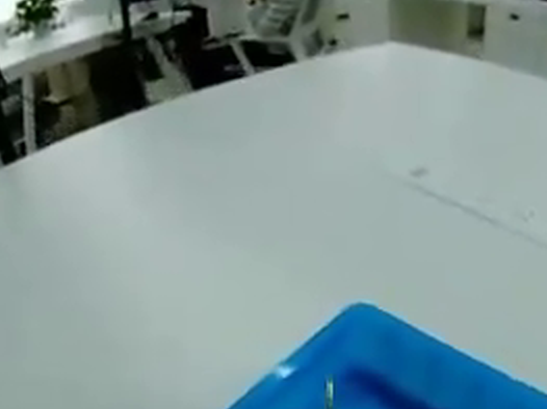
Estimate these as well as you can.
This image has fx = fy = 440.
1. How far away does point (57, 273) sit from the point where this was shot in centimetres? Just the number.
36.6
2. For this image, determine the depth of point (236, 204). (Unit: centimetres) Just the number.
43.4
3. Looking at this photo, would you say point (537, 262) is nearer to the camera than point (356, 127)? Reply YES or NO.
YES
